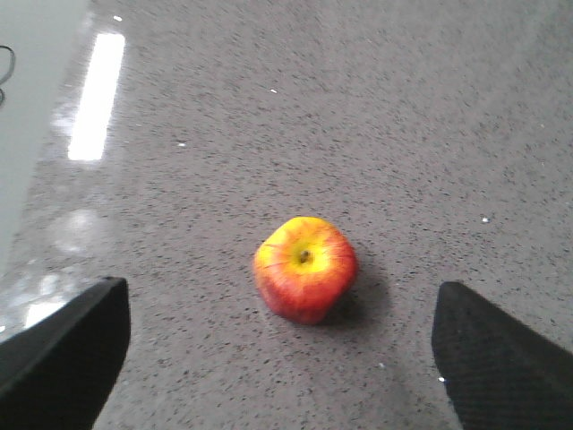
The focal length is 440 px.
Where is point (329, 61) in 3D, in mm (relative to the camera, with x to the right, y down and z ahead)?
(47, -151, 478)

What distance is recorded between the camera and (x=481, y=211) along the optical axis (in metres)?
0.381

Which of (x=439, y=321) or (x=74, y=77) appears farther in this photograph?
(x=74, y=77)

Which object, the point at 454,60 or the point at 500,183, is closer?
the point at 500,183

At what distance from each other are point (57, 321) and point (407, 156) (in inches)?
14.33

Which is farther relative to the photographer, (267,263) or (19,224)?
(19,224)

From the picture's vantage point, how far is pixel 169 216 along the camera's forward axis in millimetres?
370

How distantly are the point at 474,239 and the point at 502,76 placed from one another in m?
0.209

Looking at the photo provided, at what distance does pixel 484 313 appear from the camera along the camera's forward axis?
0.312 ft

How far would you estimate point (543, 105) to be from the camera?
452mm

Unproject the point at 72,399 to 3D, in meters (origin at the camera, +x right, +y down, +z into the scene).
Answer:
(-0.042, 0.039, 0.089)

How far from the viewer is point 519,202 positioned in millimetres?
388

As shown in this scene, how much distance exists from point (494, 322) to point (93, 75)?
464 mm

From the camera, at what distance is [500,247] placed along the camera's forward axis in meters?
0.363

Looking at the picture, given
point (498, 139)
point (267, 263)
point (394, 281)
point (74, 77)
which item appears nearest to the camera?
point (267, 263)

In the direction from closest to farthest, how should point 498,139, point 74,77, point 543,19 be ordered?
1. point 498,139
2. point 74,77
3. point 543,19

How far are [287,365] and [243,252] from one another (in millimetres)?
93

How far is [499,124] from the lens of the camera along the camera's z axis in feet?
1.429

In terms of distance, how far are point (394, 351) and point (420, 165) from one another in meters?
0.173

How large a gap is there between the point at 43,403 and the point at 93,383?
0.015 metres

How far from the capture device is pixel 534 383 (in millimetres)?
74

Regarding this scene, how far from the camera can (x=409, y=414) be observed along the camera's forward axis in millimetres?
294

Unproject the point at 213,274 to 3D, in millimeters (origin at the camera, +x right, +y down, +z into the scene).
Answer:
(-56, 57, 343)
